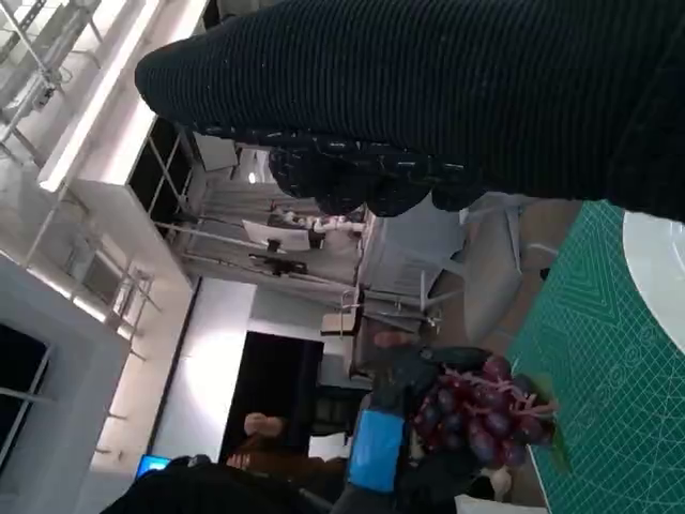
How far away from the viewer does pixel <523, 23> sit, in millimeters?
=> around 66 millimeters
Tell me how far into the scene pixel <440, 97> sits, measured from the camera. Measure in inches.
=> around 2.8 inches
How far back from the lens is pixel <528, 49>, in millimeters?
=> around 65 millimeters
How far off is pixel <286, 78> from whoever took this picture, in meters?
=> around 0.080 meters
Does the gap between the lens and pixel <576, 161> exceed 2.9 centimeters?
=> yep
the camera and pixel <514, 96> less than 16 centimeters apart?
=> yep
